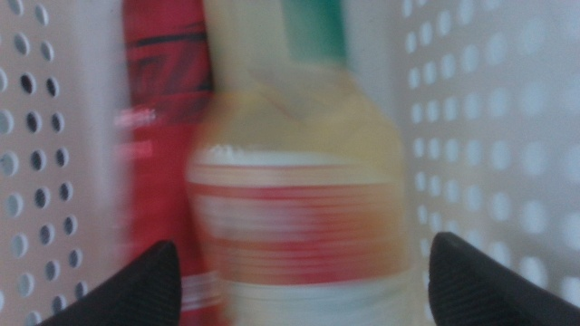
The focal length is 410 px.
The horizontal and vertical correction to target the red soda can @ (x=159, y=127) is 5.5 centimeters left and 2.5 centimeters up.
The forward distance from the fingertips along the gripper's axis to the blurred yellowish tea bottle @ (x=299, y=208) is 4.9 centimeters.
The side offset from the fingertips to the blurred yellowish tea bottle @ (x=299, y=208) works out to 0.1 centimeters left.
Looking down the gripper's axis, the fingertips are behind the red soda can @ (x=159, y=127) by 5.4 centimeters.
